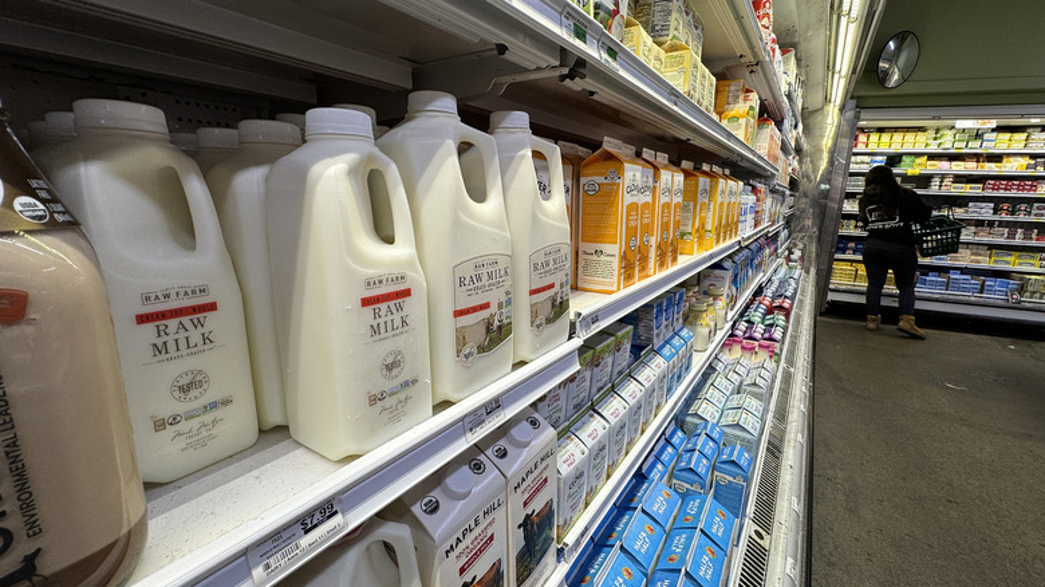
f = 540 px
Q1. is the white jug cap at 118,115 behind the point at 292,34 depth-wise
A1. no

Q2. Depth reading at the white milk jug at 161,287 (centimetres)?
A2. Approximately 32.2 cm.

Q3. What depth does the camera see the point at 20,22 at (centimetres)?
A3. Roughly 37.1 cm.

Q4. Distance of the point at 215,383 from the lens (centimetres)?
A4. The camera is 34.8 cm from the point at 215,383.

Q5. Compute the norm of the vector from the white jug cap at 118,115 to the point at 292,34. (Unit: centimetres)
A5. 18.1 cm

